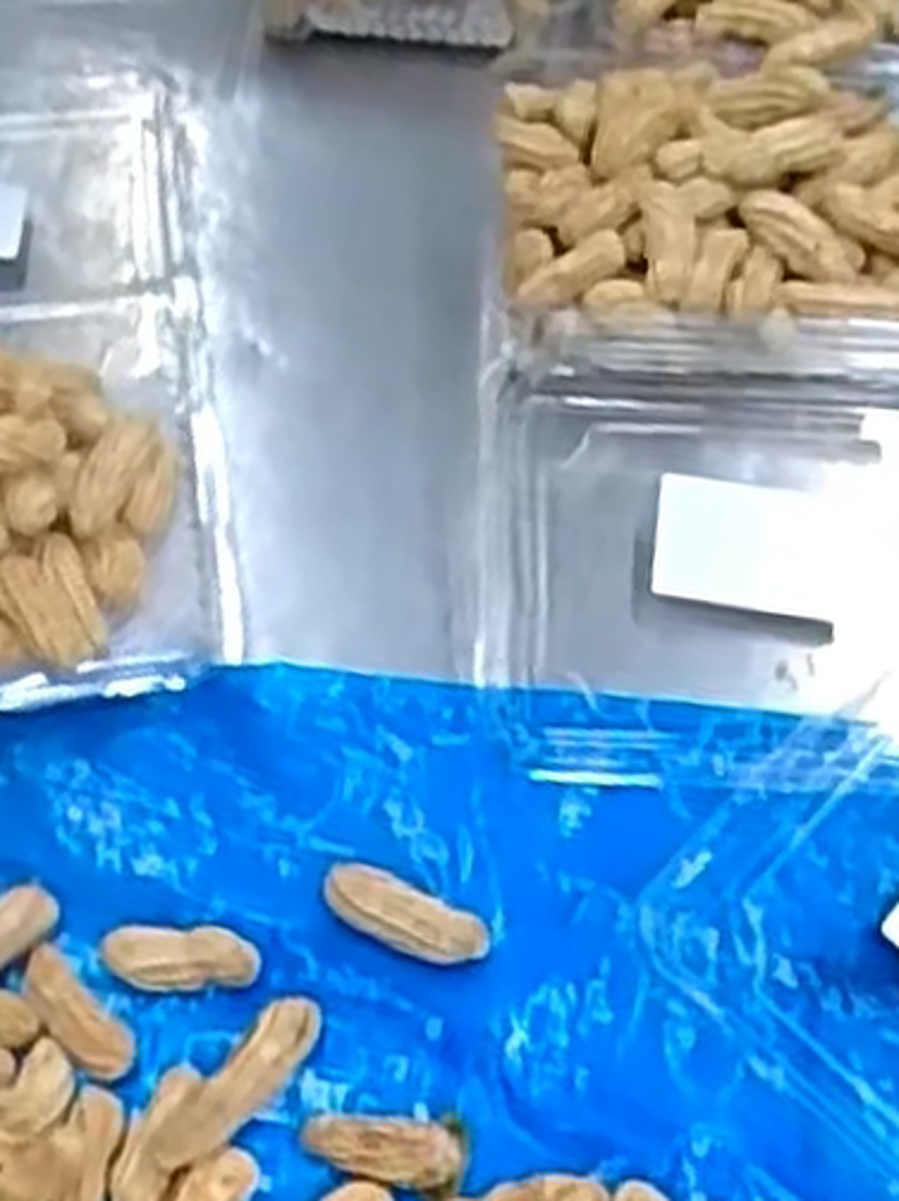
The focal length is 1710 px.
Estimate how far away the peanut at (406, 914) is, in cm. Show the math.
Endpoints: (323, 878), (484, 957)
True size ≈ 4.7 cm
Size in pixels = √((484 - 323)² + (957 - 878)²) = 179 px
Depth = focal length · true size / size in pixels = 1710 · 4.7 / 179 = 44.9 cm
